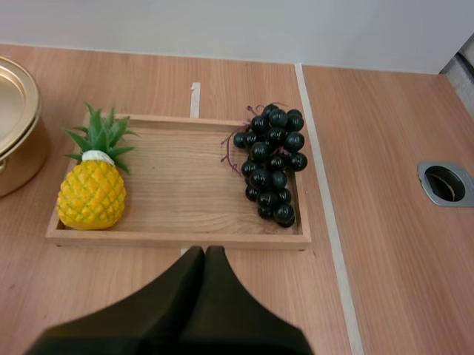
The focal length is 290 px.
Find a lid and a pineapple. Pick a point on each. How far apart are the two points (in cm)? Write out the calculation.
Lid: at (18, 89), depth ≈ 30.2 cm
Pineapple: at (91, 197), depth ≈ 25.1 cm
Gap across the image ≈ 15.4 cm
Depth gap = 30.2 − 25.1 = 5.1 cm
Distance = √(gap across the image² + depth gap²) = √(15.4² + 5.1²) = 16.2 cm
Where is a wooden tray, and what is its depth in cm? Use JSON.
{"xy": [187, 200], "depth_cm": 32.2}
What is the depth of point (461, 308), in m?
0.302
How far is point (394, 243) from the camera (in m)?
0.331
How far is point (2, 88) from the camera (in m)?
0.299
